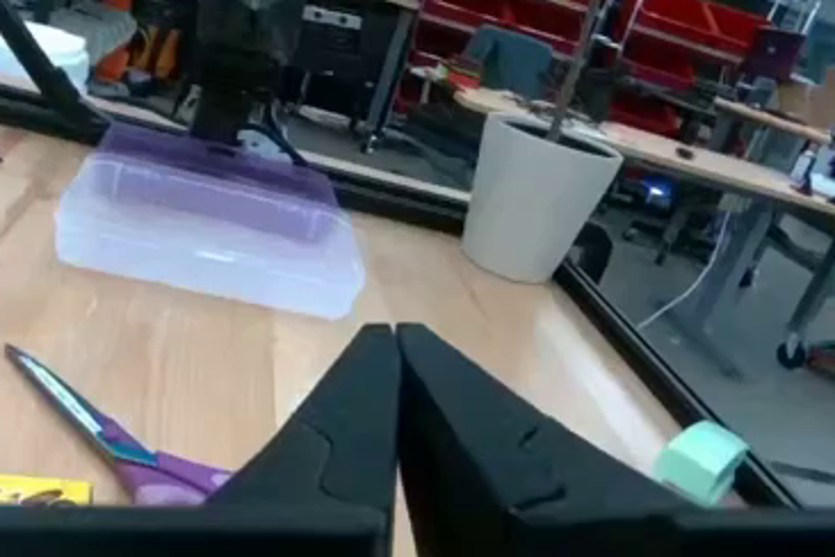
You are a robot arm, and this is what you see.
[request] How far across, left or right, is the purple-handled scissors from the jaws? Tell me briefly.
[reply] Measured sideways from the fingers, the position of the purple-handled scissors is 77 mm left.
[request] Is the purple-handled scissors beyond where the jaws end up after a 80 mm advance along their pointing direction? Yes or no?
[reply] Yes.
